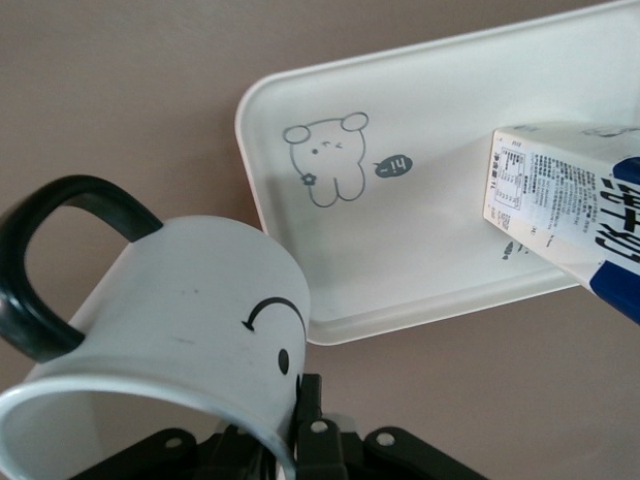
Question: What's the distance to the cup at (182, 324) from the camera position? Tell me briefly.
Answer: Roughly 11.6 cm.

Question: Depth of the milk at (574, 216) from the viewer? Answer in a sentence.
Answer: That's 23.7 cm.

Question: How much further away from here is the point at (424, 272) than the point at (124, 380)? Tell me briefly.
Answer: Around 23.7 cm deeper.

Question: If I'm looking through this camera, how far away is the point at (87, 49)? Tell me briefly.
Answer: Somewhere near 24.1 cm.

